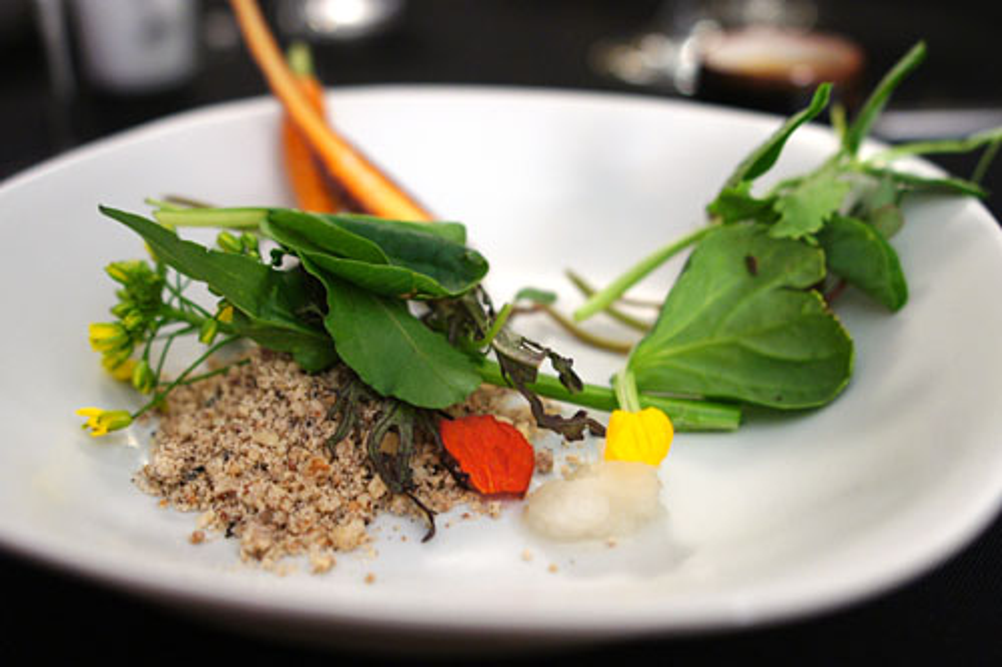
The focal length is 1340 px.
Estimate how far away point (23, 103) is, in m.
0.46
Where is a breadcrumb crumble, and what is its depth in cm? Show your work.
Location: (289, 461)
Endpoints: (153, 449), (534, 433)
Apparent span = √((534 − 153)² + (449 − 433)²) = 381 px
Physical span ≈ 7.2 cm
Distance = focal length × physical span / apparent span = 1340 × 7.2 / 381 = 25.3 cm
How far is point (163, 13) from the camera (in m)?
0.41
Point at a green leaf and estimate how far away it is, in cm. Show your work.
Location: (245, 291)
Endpoints: (101, 207), (335, 355)
Apparent span = √((335 − 101)² + (355 − 207)²) = 277 px
Physical span ≈ 5.3 cm
Distance = focal length × physical span / apparent span = 1340 × 5.3 / 277 = 25.6 cm
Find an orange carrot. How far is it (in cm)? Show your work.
Location: (299, 147)
Endpoints: (297, 47), (311, 209)
Apparent span = √((311 − 297)² + (209 − 47)²) = 163 px
Physical span ≈ 4.2 cm
Distance = focal length × physical span / apparent span = 1340 × 4.2 / 163 = 34.5 cm
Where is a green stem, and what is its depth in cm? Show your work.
Location: (610, 403)
Endpoints: (479, 371), (740, 421)
Apparent span = √((740 − 479)² + (421 − 371)²) = 266 px
Physical span ≈ 5.5 cm
Distance = focal length × physical span / apparent span = 1340 × 5.5 / 266 = 27.7 cm
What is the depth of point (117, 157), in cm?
31.7
